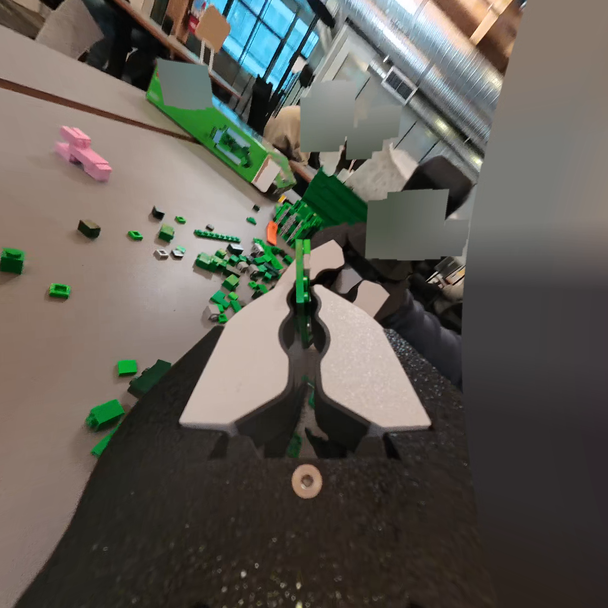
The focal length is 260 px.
The surface at <127, 322> is less than 0.3 meters from camera, true?
Yes.

Give the depth of the surface at <299, 240> relative to the camera. Measure in meters.
0.121 meters.

What is the distance between the camera and the surface at <282, 5> in meters?
4.324 meters.

Let me know the depth of the surface at <324, 456>. Measure in meters.
0.179 meters.

Distance from camera: which is greater, the surface at <46, 587> or the surface at <409, 311>?
The surface at <409, 311>.

Let me check the distance from the surface at <127, 322> to the surface at <46, 587>. Measure in meters.
0.138 meters.

Along the viewing direction, how far away is the surface at <264, 208> in meters?
0.516 meters.

